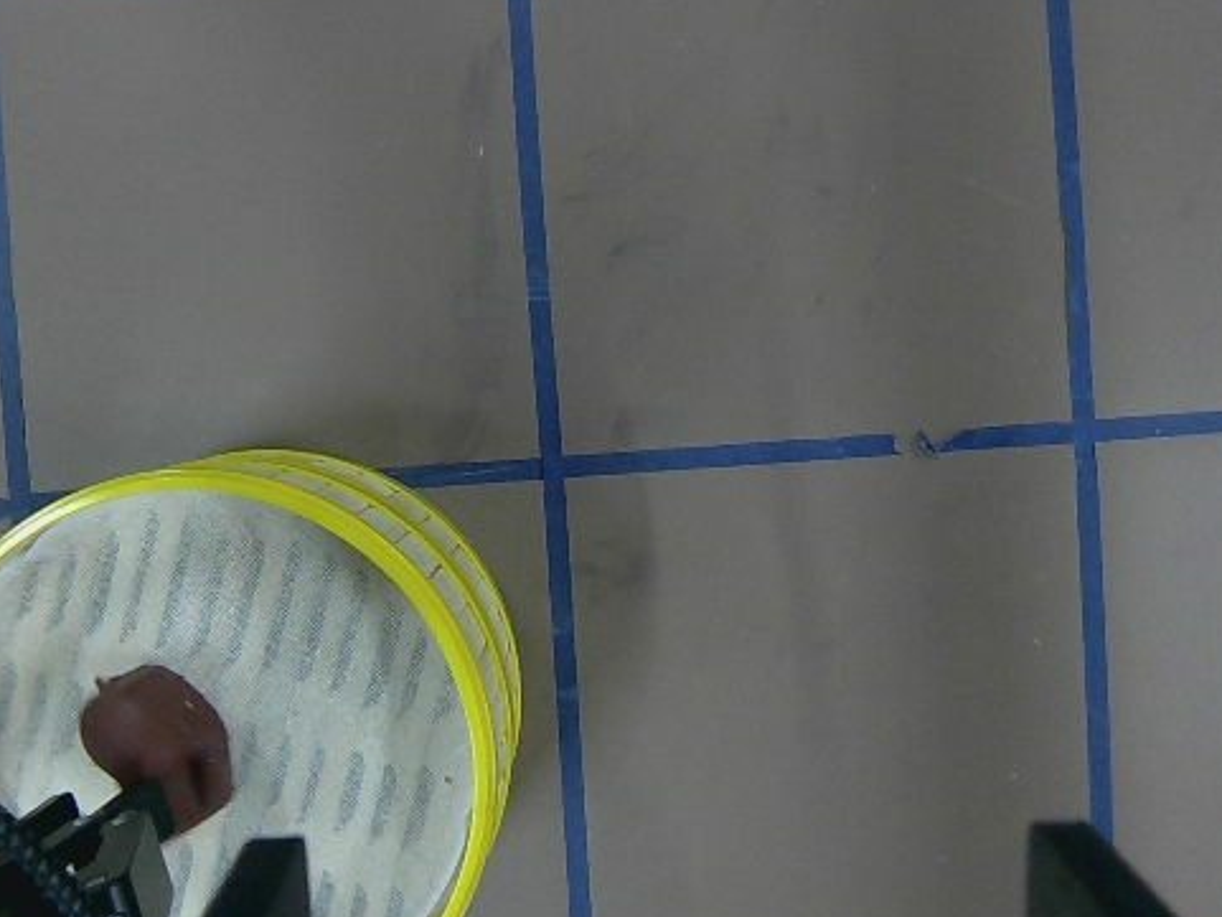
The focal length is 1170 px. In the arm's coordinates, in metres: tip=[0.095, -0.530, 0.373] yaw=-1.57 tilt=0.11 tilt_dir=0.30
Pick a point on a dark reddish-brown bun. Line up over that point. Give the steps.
Dark reddish-brown bun: at (163, 737)
Going straight down, the gripper lands at: (631, 559)
Gap right in the picture ≈ -0.169 m
Gap up in the picture ≈ -0.049 m
Picture right, in the arm's axes = (cos(yaw), sin(yaw)) = (cos(-1.57), sin(-1.57)) = (0.001, -1.000)
Picture up, in the arm's axes = (-sin(yaw), cos(yaw)) = (1.000, 0.001)
Move = gap right × picture right + gap up × picture up = -0.169 × (0.001, -1.000) + (-0.049) × (1.000, 0.001) = (-0.049, 0.169) m
Target = tip + move = (0.095, -0.530) + (-0.049, 0.169) = (0.046, -0.361) m
Length of the move = √((-0.049)² + 0.169²) = 0.176 m
Lined up before the move (within 0.02 m)? 0.176 ≥ 0.02, so no
